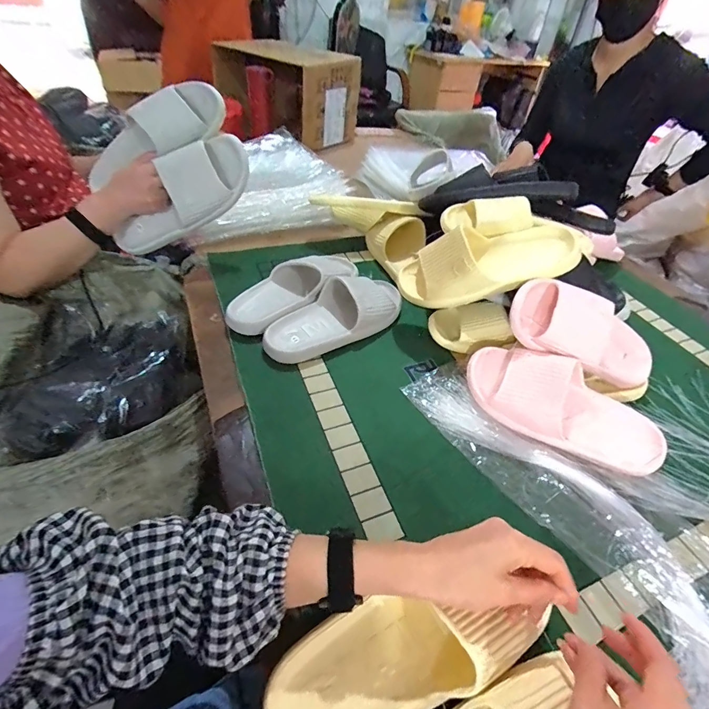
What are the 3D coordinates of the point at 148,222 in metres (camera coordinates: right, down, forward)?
(-0.363, -0.232, 0.678)

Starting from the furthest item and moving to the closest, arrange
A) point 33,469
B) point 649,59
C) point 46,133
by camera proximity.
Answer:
point 649,59 > point 46,133 > point 33,469

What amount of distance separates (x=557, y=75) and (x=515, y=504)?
1.271 metres

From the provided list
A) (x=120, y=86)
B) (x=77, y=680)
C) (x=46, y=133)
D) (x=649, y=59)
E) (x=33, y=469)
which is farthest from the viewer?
(x=120, y=86)

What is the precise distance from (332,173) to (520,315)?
65.3cm

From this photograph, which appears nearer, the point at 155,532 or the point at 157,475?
the point at 155,532

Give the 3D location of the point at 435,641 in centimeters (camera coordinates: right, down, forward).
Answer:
(7.2, 25.6, 34.4)

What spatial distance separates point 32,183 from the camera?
0.673 m

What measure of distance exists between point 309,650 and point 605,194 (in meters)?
1.450

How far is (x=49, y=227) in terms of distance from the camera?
2.020 ft

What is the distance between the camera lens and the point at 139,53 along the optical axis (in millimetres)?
1724

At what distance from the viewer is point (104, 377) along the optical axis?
64.0 cm

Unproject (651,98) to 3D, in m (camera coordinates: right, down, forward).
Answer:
(0.809, -0.698, 1.051)

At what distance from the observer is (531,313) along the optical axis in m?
0.521

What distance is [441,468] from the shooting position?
477mm

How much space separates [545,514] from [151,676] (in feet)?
1.313

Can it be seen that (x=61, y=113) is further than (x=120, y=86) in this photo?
No

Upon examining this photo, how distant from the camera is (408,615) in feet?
1.165

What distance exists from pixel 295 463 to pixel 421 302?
303 millimetres

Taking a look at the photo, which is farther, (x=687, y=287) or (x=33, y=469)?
(x=687, y=287)

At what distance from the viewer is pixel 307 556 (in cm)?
31.0

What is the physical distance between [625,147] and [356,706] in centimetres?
146.1

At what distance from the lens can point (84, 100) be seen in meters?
1.001
